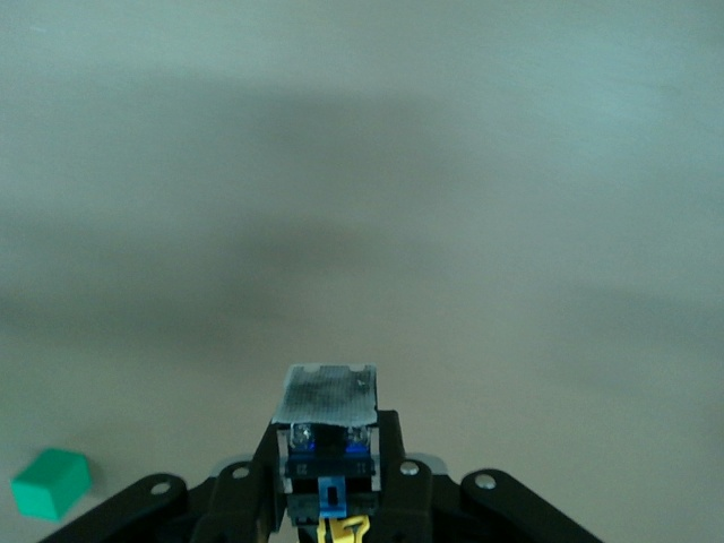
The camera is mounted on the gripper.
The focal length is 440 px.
For this image, determine the depth of the surface at (365, 44). I need it in millimetres. 301
Tell me the distance between the surface at (37, 336) and the surface at (299, 41). I need it in millimetres. 407
Estimate, in the real 3D scene, the distance from the surface at (85, 437) to the surface at (470, 256). I need it in millimetres. 484
What's the depth to the surface at (85, 437)? I need it in millimetres. 505
